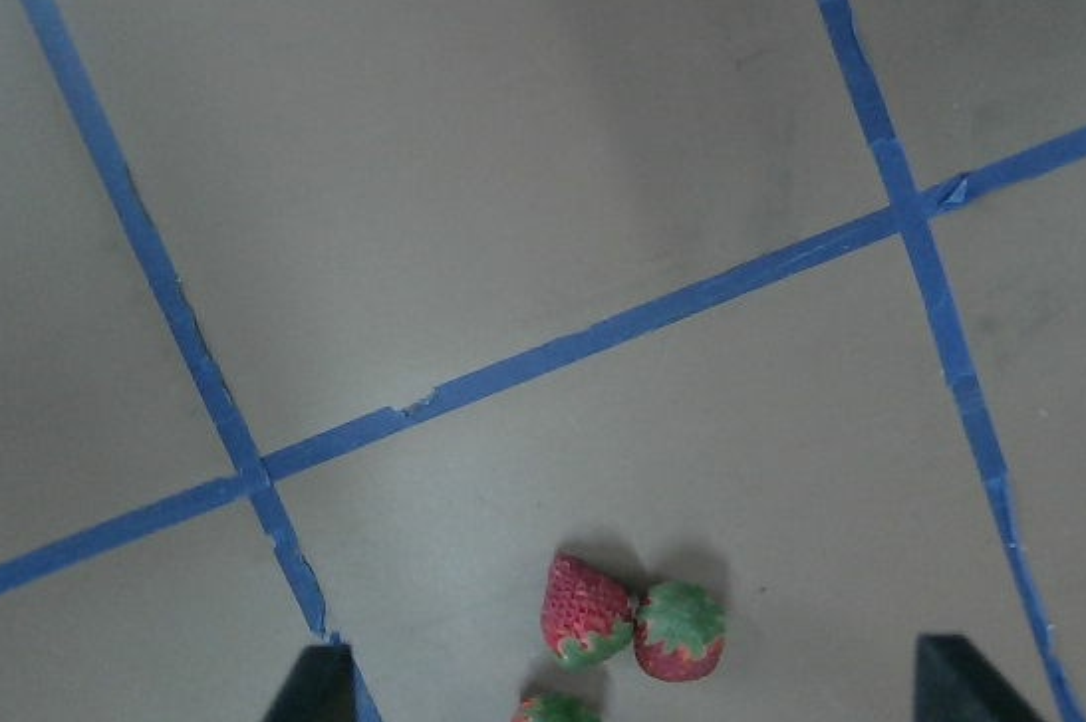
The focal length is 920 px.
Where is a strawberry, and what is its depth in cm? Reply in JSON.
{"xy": [588, 623], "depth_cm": 30.3}
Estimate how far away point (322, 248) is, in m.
0.312
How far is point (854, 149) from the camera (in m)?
0.311
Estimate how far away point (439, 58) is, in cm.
30.3
